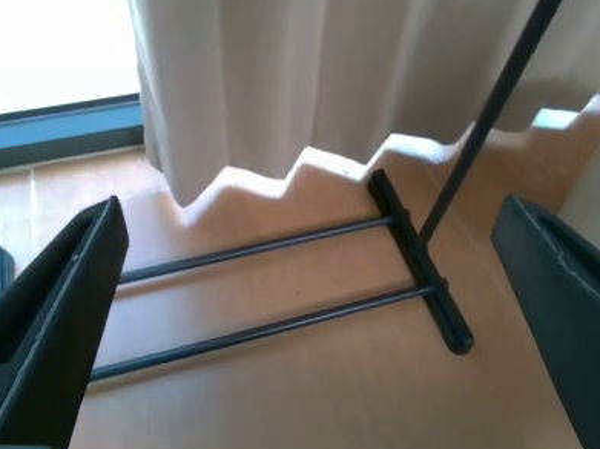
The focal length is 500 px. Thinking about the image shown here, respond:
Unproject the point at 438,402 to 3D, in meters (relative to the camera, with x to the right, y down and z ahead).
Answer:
(0.233, 0.303, 0.863)

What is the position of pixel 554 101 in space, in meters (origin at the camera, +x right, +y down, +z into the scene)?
(0.600, -0.291, 1.222)

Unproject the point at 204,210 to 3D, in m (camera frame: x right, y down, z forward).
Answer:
(-0.200, -0.029, 1.040)

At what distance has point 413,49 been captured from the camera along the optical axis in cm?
92.5

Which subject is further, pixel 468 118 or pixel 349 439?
pixel 468 118

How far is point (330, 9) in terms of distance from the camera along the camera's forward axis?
85.4 centimetres

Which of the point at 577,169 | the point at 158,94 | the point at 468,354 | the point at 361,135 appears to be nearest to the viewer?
the point at 158,94

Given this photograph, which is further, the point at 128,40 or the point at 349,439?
the point at 128,40

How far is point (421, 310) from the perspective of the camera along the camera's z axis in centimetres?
96.0

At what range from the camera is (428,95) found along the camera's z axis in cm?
106.7

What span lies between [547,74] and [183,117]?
76.7 cm

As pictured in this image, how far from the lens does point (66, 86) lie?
3.414 ft

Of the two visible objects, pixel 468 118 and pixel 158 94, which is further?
pixel 468 118

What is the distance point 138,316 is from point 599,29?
3.497 ft

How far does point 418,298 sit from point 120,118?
721 mm

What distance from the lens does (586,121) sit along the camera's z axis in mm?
1332

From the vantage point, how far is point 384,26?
857 millimetres

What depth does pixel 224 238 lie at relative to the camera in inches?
39.61

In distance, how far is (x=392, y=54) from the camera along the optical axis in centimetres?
89.4

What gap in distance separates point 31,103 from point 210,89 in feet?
1.484

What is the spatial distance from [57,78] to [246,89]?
435mm

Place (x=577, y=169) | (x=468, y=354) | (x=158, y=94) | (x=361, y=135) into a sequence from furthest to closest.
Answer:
(x=577, y=169) → (x=361, y=135) → (x=468, y=354) → (x=158, y=94)

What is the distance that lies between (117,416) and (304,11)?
0.711 metres
